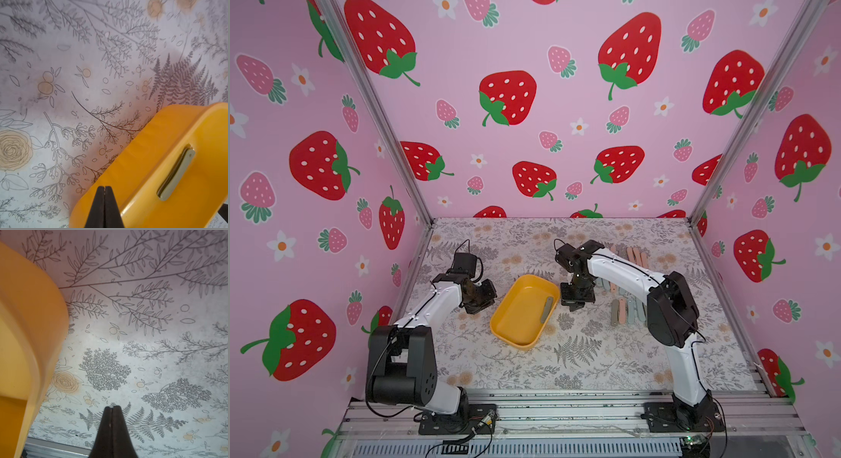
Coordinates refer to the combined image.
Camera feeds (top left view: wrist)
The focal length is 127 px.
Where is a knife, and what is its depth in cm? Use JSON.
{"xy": [176, 173], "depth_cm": 20.8}
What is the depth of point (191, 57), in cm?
18.4
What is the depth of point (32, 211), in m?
0.143
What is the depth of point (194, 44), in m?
0.181
